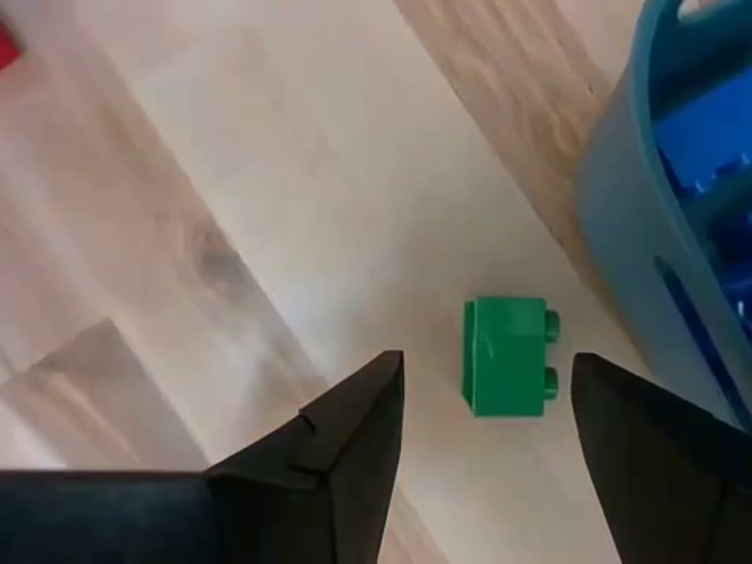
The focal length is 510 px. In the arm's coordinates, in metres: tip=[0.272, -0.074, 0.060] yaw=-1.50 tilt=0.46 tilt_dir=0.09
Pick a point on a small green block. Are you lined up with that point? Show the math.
Small green block: pixel (506, 359)
Going straight down, the gripper lands at: (484, 369)
Gap right in the picture ≈ 0.006 m
Gap up in the picture ≈ 0.003 m
Picture right, in the arm's axes = (cos(yaw), sin(yaw)) = (cos(-1.50), sin(-1.50)) = (0.071, -0.997)
Picture up, in the arm's axes = (-sin(yaw), cos(yaw)) = (0.997, 0.071)
Move = gap right · picture right + gap up · picture up = 0.006 · (0.071, -0.997) + 0.003 · (0.997, 0.071) = (0.003, -0.006) m
New position = tip + move = (0.272, -0.074) + (0.003, -0.006) = (0.275, -0.080) m
Length of the move = √(0.003² + (-0.006)²) = 0.007 m
Lined up (within 0.02 m)? 0.007 < 0.02, so yes
